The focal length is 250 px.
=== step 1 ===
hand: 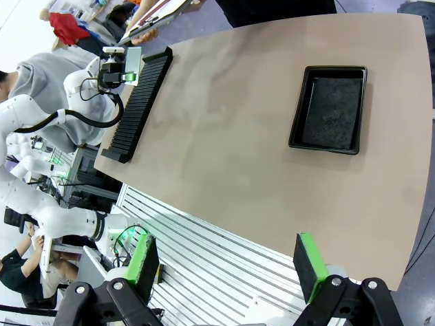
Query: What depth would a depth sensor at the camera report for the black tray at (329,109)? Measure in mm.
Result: approx. 448mm
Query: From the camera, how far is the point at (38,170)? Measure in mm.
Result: approx. 1599mm
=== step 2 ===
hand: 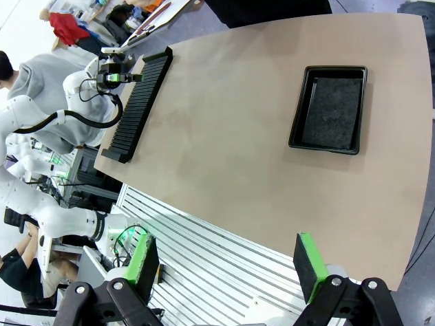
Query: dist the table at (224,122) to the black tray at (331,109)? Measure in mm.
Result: approx. 276mm
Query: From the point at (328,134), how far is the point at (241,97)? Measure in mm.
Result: approx. 262mm
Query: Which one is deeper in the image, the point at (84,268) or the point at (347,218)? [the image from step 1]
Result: the point at (84,268)
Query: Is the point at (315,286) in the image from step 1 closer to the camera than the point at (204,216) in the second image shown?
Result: yes
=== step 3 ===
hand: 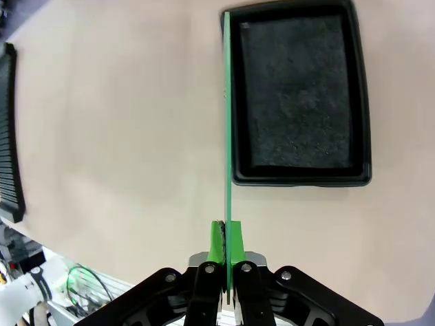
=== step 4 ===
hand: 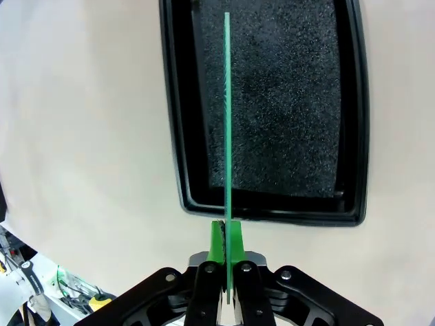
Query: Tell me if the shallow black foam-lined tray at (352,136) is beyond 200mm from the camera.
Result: no
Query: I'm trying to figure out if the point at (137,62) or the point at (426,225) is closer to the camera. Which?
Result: the point at (426,225)
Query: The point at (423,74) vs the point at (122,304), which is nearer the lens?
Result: the point at (122,304)
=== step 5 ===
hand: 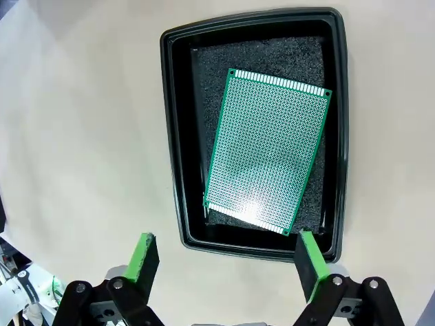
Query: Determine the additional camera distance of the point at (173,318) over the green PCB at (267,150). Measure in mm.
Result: approx. 111mm
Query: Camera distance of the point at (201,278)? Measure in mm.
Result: approx. 260mm
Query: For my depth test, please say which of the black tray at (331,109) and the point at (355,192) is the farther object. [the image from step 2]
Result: the black tray at (331,109)
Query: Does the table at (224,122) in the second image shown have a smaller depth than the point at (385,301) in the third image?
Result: no
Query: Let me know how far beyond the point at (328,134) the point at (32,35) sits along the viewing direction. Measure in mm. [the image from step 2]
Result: approx. 2691mm
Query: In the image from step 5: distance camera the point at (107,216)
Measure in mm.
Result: approx. 294mm
